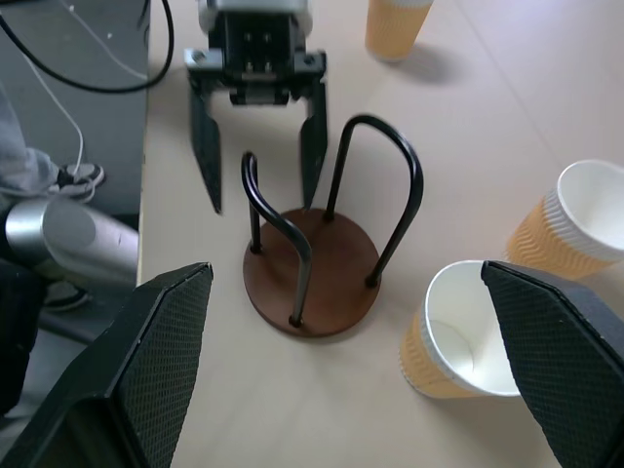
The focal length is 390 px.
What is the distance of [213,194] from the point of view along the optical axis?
22.4cm

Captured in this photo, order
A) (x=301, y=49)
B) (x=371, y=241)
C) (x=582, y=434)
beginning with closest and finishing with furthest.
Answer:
1. (x=582, y=434)
2. (x=301, y=49)
3. (x=371, y=241)

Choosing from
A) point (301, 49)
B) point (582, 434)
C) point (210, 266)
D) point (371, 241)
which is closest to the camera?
point (582, 434)

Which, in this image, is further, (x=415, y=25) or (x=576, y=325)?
(x=415, y=25)

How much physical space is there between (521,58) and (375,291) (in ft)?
1.204

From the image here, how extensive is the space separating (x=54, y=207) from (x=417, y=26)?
43.0 centimetres

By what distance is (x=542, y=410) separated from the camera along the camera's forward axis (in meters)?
0.077

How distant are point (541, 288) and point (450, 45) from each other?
46.1cm

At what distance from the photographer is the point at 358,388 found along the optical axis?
0.257 m

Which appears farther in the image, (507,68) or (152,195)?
(507,68)

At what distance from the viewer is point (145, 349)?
65mm

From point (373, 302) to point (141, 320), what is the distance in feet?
0.772

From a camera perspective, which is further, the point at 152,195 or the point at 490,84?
the point at 490,84

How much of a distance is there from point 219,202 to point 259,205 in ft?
0.179

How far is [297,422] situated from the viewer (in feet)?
0.798

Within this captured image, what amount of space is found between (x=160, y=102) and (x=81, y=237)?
0.174 meters

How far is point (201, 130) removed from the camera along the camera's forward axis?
21.9 centimetres

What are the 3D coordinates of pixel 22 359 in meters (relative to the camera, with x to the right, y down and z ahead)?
(-0.264, 0.117, 0.354)

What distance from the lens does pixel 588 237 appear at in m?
0.241

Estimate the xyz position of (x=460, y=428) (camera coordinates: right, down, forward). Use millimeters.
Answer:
(101, 128, 251)

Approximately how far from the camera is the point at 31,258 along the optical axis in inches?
14.97

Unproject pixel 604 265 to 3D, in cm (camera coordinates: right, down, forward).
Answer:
(20.2, 2.2, 25.8)

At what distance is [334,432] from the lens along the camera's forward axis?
0.243 m
